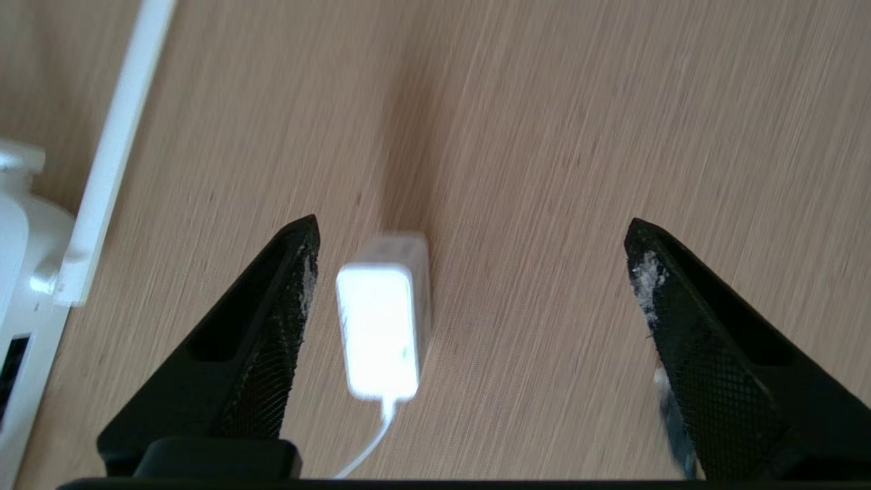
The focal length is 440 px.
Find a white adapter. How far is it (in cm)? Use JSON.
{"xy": [382, 281], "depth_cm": 15.0}
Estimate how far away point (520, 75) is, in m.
0.209
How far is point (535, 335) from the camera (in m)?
0.204
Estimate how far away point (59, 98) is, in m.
0.242
